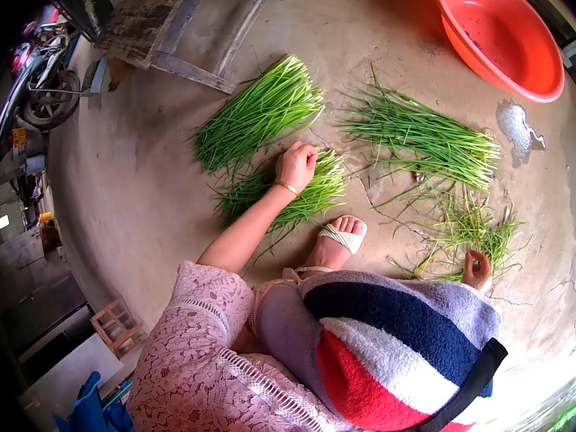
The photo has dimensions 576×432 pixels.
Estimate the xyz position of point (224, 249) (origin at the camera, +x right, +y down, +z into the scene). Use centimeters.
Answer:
(-10.1, 5.2, 33.9)

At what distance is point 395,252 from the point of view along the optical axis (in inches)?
18.67

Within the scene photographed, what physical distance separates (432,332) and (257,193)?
45.9cm

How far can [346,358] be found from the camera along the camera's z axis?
0.417 feet

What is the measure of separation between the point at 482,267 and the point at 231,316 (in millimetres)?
443

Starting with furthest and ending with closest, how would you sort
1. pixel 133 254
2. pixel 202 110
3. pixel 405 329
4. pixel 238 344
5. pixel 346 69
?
pixel 133 254 > pixel 202 110 > pixel 346 69 > pixel 238 344 > pixel 405 329

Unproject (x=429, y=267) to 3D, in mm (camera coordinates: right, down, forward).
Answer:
(343, 125, 450)

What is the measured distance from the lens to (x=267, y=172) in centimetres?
51.4

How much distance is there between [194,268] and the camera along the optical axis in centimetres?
27.5

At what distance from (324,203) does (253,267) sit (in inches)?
11.60

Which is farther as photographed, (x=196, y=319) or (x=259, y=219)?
(x=259, y=219)

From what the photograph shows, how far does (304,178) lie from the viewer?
0.419 metres

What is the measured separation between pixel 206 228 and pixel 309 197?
367 millimetres

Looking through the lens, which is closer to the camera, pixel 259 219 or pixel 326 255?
pixel 259 219

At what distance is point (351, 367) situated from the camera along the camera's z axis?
0.120 meters

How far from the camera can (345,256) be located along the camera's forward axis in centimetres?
46.8

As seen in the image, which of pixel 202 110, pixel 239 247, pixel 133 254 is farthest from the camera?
pixel 133 254

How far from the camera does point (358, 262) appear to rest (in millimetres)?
518

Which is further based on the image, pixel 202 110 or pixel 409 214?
pixel 202 110

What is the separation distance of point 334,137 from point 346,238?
0.221 m

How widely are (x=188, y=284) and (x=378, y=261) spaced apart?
0.425 m

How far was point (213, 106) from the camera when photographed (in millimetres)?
536

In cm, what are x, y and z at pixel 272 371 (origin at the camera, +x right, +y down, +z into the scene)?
(-1.5, 12.8, 15.0)
